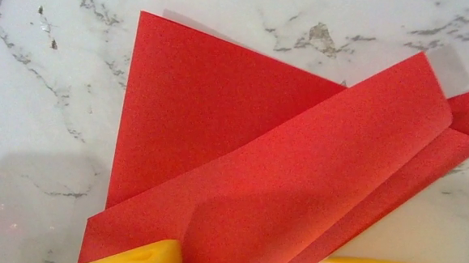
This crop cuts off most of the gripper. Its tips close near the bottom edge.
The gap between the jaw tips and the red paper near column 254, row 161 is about 0.033 metres.
